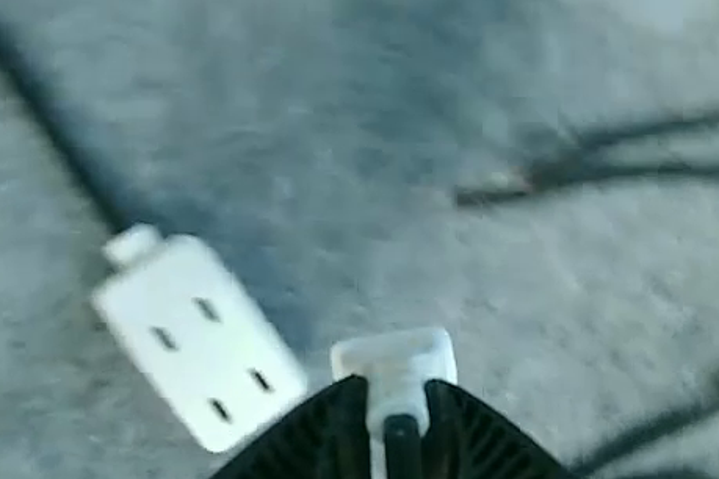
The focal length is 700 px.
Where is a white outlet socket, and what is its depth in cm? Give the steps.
Location: (199, 343)
Opposite edges: (138, 370), (245, 289)
Apparent span = sqrt((245 - 138)^2 + (370 - 289)^2) = 134 px
Real span: about 3.2 cm
Depth = focal length * real span / apparent span = 700 * 3.2 / 134 = 16.7 cm
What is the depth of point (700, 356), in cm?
23.4
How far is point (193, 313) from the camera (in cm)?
17.5
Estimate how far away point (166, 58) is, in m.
0.19
